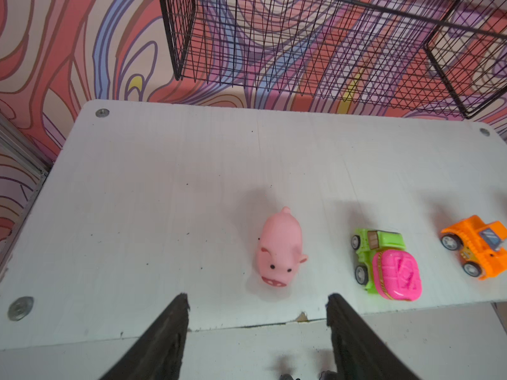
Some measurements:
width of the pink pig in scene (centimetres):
3.3
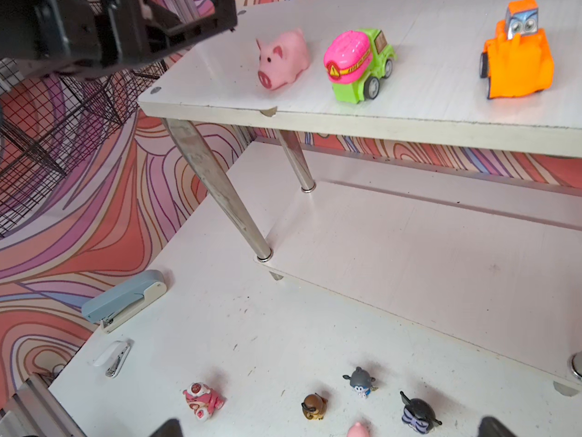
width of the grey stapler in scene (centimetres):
6.6
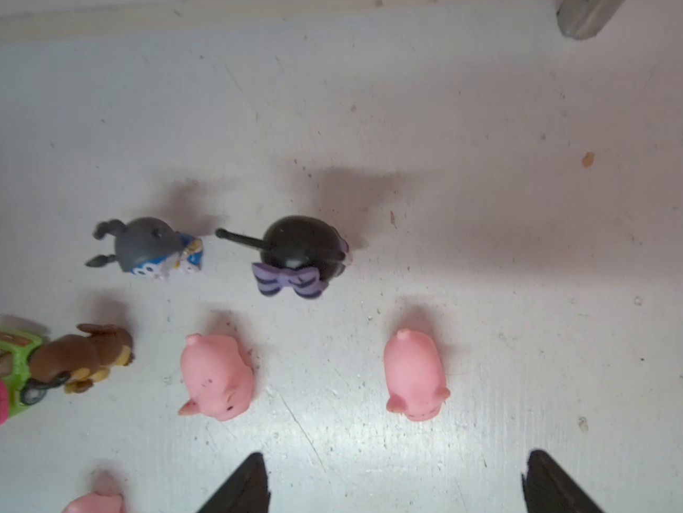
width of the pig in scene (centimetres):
3.2
